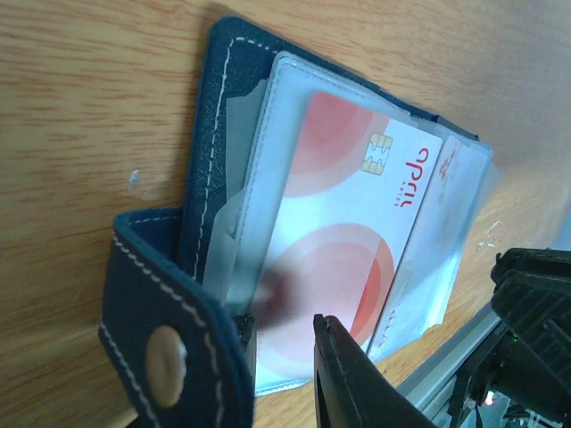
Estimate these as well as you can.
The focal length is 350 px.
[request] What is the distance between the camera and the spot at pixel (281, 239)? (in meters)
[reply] 0.090
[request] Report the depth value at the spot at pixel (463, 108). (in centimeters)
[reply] 16.5
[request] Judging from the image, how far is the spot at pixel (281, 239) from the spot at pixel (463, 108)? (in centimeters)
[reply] 12.8
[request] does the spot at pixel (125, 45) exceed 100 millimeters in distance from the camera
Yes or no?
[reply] No
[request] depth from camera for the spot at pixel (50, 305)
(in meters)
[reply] 0.065
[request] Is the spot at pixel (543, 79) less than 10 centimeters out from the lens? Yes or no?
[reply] No
